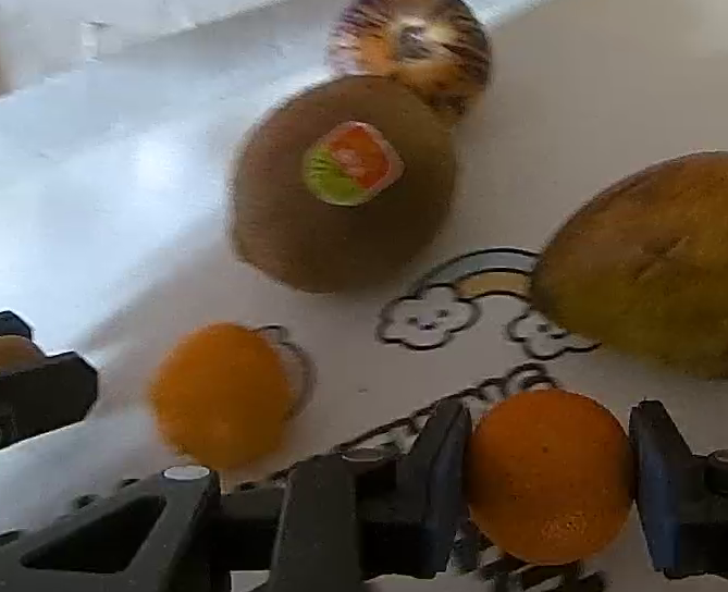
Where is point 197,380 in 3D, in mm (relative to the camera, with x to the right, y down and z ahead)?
(-40, 20, 189)

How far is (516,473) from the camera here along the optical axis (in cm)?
12.2

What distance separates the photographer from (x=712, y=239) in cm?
15.5

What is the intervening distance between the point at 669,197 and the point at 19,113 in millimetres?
240

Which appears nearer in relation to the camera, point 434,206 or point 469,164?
point 434,206

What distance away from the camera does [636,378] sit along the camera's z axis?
192 millimetres

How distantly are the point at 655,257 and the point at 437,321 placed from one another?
7.1cm

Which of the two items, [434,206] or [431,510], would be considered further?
[434,206]

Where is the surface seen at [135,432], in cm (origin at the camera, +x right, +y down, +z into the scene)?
(-6.4, 3.8, 21.8)

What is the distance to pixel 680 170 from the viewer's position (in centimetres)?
16.6

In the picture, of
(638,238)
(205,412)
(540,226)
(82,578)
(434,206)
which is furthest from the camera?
(540,226)

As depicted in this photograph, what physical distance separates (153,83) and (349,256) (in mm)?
133

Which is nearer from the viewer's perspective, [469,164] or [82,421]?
[82,421]

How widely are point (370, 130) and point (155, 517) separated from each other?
0.130 metres

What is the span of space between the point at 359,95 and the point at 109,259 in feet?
0.352

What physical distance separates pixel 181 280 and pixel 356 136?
0.268ft

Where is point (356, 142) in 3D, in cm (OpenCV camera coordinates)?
(-0.2, -3.8, 19.9)

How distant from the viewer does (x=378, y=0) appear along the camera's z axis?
0.240 m

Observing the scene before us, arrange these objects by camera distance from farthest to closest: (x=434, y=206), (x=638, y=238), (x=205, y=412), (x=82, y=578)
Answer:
(x=434, y=206) > (x=205, y=412) > (x=638, y=238) > (x=82, y=578)

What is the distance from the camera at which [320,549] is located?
7.8 cm

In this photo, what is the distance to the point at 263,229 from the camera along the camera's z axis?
20.6cm

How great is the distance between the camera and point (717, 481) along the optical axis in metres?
0.097

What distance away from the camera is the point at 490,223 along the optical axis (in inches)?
9.26
